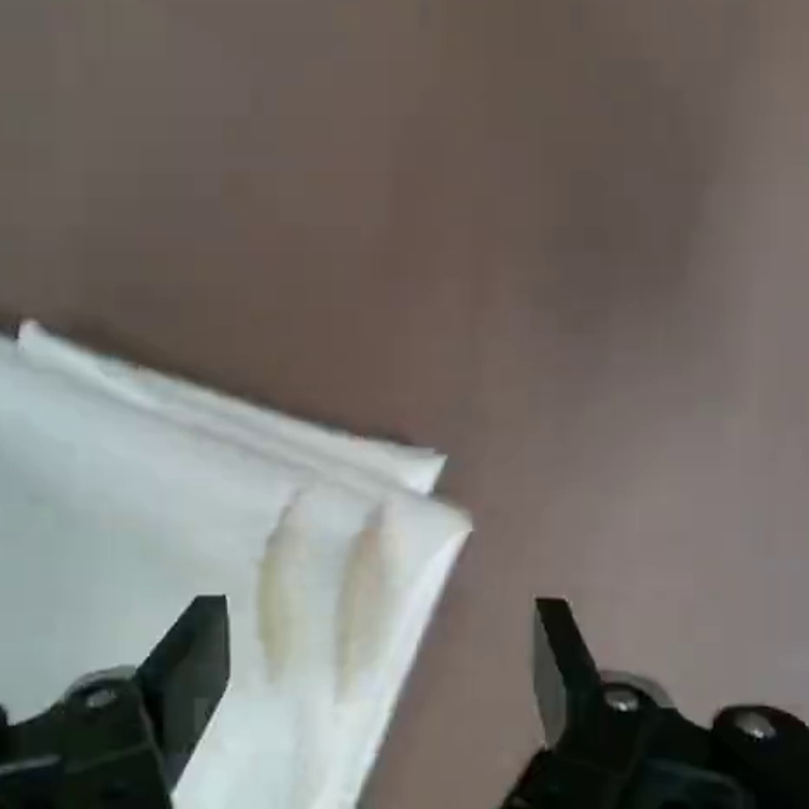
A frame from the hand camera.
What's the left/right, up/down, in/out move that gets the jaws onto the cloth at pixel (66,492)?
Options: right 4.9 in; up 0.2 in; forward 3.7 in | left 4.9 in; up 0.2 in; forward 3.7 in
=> left 4.9 in; up 0.2 in; forward 3.7 in
